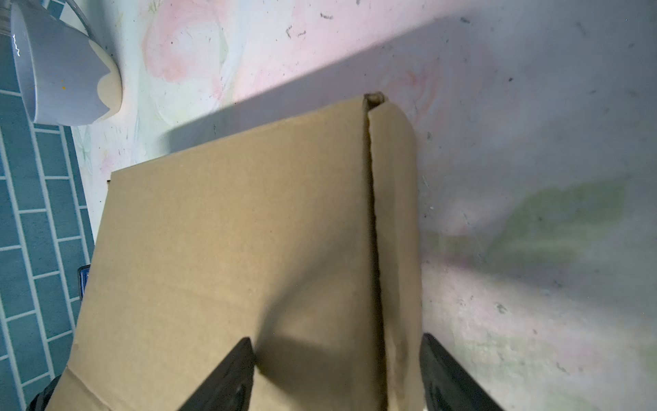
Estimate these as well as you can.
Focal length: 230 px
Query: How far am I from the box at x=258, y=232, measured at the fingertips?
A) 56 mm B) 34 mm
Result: A)
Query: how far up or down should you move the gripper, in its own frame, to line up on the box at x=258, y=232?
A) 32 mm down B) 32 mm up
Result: B)
